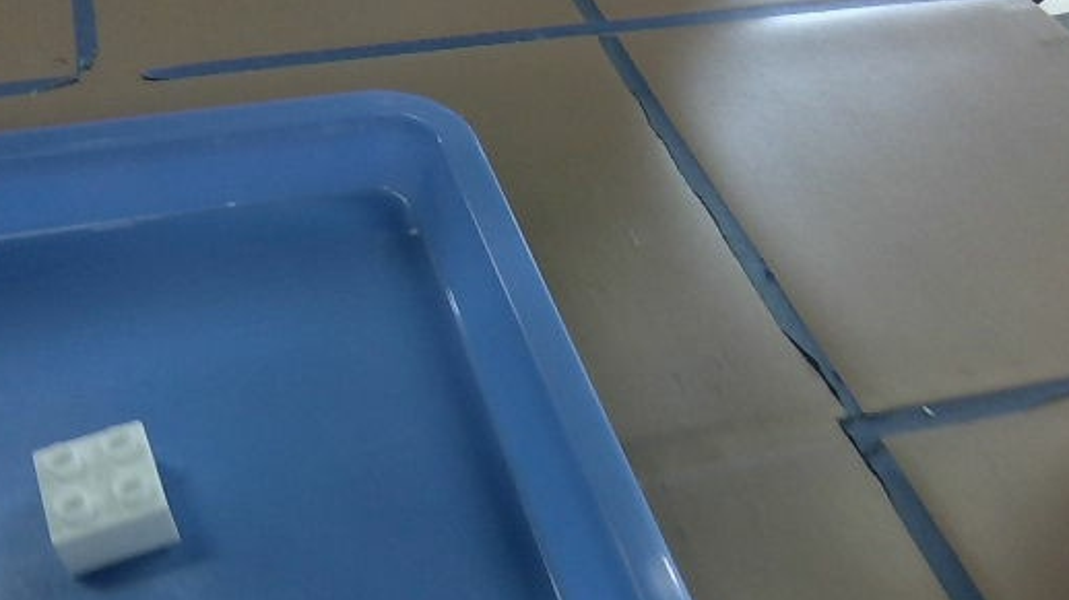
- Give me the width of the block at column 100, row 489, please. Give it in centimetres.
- 3.1 cm.
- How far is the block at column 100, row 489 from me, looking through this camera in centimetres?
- 26.9 cm.
